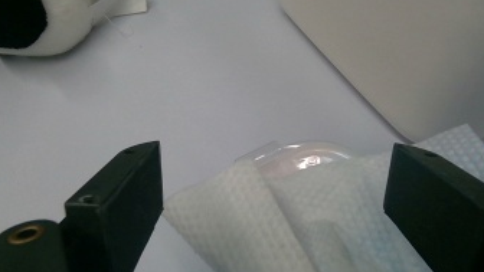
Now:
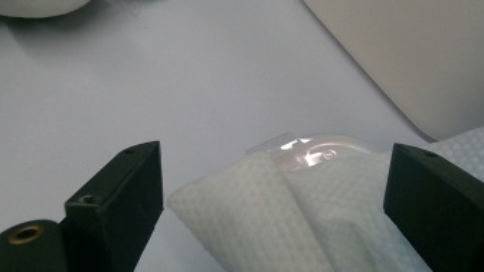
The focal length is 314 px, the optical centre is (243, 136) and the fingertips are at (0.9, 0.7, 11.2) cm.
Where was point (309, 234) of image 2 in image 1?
[288, 233]
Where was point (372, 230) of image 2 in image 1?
[352, 230]
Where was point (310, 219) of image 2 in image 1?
[292, 220]
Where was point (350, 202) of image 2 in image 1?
[332, 204]
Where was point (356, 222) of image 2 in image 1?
[337, 222]
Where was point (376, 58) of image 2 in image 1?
[357, 67]
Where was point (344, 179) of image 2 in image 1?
[326, 183]
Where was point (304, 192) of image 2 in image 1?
[289, 196]
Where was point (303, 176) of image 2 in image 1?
[287, 181]
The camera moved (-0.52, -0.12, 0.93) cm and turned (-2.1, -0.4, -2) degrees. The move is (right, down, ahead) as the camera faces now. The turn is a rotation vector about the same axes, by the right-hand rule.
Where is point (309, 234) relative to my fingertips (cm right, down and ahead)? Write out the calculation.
In image 1: (288, 233)
Lens distortion: small
With the camera's turn undone = (288, 233) rotated by (2.1, 0.4, 2) degrees = (287, 222)
Parallax in x = 287 - 309 = -22 px
Pixels from centre = 287 - 243 = 44 px
Depth = (focal length * move right - pixels from centre * move ahead) / parallax = (314 * (-0.52) - 44 * 0.93) / (-22) = (-163.28 - 40.92) / (-22) = -204.2 / (-22) = 9.3 cm
Right of the camera = (x - centre x) * depth / focal length = (309 - 243) * 9.3 / 314 = 2.0 cm
Down from the camera = (y - centre y) * depth / focal length = (234 - 136) * 9.3 / 314 = 2.9 cm
From the fingertips = (right, down, depth) - fingertips = (2.0, 2.9, 9.3) - (0.9, 0.7, 11.2) = (1.1, 2.2, -1.9) cm
Between the fingers? maybe
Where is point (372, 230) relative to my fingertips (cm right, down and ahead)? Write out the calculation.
In image 1: (352, 230)
Lens distortion: small
With the camera's turn undone = (352, 230) rotated by (2.1, 0.4, 2) degrees = (350, 222)
Parallax in x = 350 - 372 = -22 px
Pixels from centre = 350 - 243 = 107 px
Depth = (focal length * move right - pixels from centre * move ahead) / parallax = (314 * (-0.52) - 107 * 0.93) / (-22) = (-163.28 - 99.51) / (-22) = -262.79 / (-22) = 11.9 cm
Right of the camera = (x - centre x) * depth / focal length = (372 - 243) * 11.9 / 314 = 4.9 cm
Down from the camera = (y - centre y) * depth / focal length = (230 - 136) * 11.9 / 314 = 3.6 cm
From the fingertips = (right, down, depth) - fingertips = (4.9, 3.6, 11.9) - (0.9, 0.7, 11.2) = (4.0, 2.9, 0.7) cm
Between the fingers? no
